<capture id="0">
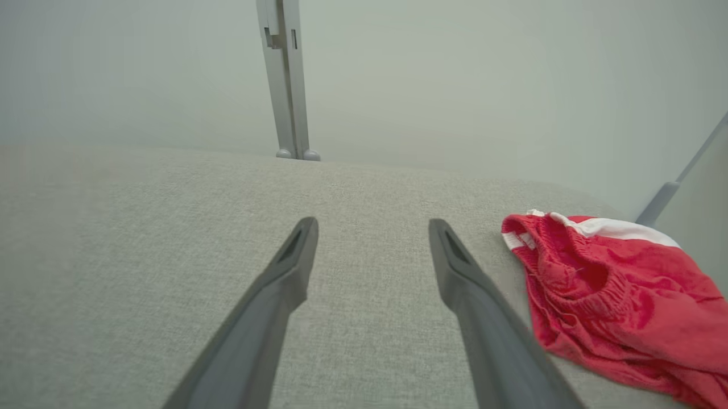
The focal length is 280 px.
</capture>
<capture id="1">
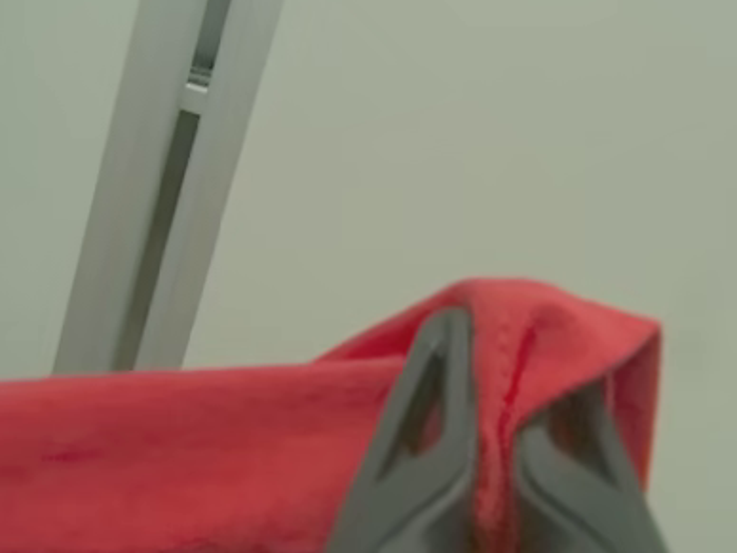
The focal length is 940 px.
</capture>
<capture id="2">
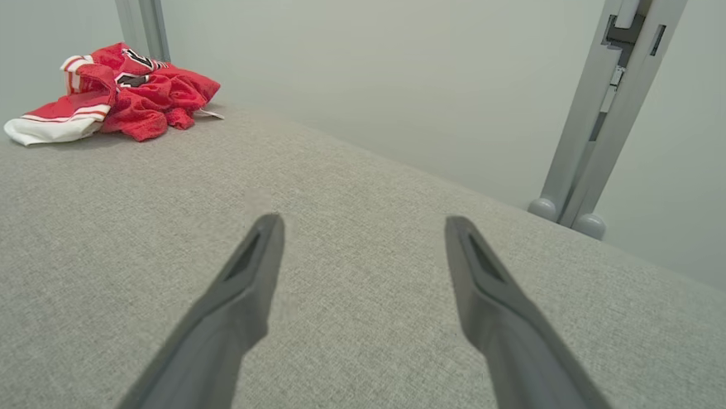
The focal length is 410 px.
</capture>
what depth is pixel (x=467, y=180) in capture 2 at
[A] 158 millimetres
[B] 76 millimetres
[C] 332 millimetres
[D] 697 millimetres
[D]
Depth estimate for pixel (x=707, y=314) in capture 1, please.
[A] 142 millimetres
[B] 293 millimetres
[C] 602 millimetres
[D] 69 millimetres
[C]
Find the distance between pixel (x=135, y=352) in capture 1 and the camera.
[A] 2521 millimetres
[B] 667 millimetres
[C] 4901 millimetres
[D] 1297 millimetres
[B]
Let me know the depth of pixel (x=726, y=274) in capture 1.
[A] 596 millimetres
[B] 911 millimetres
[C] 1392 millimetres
[A]
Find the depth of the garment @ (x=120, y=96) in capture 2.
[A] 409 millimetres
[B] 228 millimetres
[A]
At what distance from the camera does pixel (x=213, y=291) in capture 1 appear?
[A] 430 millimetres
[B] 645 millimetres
[B]
